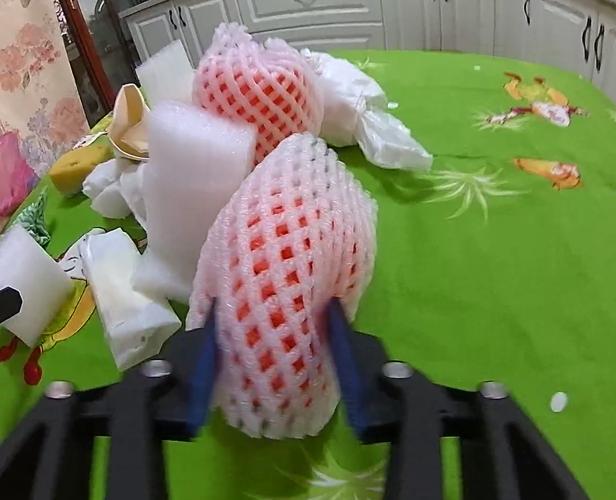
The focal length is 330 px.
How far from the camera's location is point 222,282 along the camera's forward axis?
0.103 m

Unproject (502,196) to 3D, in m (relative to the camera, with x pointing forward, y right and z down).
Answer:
(0.197, 0.137, -0.034)

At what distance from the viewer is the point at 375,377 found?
78mm

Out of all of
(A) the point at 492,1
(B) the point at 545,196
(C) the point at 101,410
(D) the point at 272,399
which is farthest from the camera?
(A) the point at 492,1

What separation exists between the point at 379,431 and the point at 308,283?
0.052 meters

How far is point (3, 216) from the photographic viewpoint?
27.4 cm

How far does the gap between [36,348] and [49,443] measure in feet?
0.610

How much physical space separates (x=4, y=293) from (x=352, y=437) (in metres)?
0.212

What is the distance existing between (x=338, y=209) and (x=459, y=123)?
0.218m

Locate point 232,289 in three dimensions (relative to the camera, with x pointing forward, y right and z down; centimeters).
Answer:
(10.0, -2.4, 1.3)

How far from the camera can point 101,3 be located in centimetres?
136.4

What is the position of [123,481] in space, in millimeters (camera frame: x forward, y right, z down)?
(41, -31, 43)

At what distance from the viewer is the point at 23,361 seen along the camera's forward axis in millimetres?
159

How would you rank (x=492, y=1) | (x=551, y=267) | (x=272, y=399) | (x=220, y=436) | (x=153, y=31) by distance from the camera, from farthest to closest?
(x=153, y=31)
(x=492, y=1)
(x=551, y=267)
(x=220, y=436)
(x=272, y=399)

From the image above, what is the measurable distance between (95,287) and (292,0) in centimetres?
168.6

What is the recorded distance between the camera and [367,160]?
0.770 feet

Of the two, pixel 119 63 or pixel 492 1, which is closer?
pixel 492 1

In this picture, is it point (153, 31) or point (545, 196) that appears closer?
point (545, 196)

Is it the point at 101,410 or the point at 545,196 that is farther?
the point at 545,196

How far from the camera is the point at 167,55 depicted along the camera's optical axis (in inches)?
9.61

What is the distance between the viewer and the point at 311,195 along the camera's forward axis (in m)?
0.114

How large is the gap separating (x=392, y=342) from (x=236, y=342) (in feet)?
0.273

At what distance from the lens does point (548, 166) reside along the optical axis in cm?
21.1
